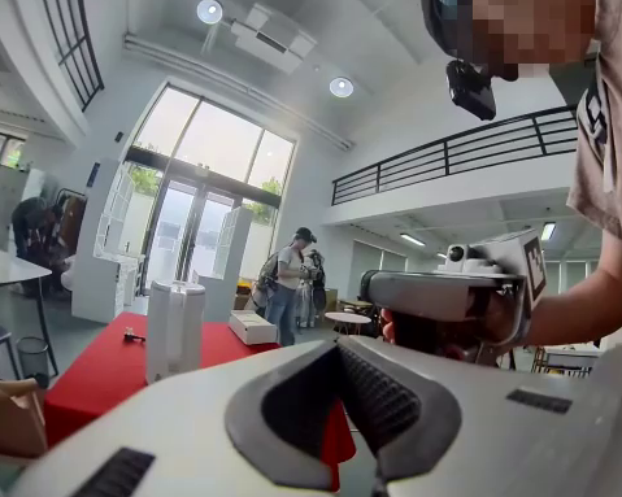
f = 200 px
Seen from the camera, of the spot at column 243, row 229 and the spot at column 200, row 179 the further one is the spot at column 200, row 179.
The spot at column 448, row 184 is at a depth of 2.2m.
The distance from the camera to the spot at column 311, row 258 comes out to 3.6m.
Out of the spot at column 233, row 165 and the spot at column 331, row 196, the one further from the camera is the spot at column 331, row 196.
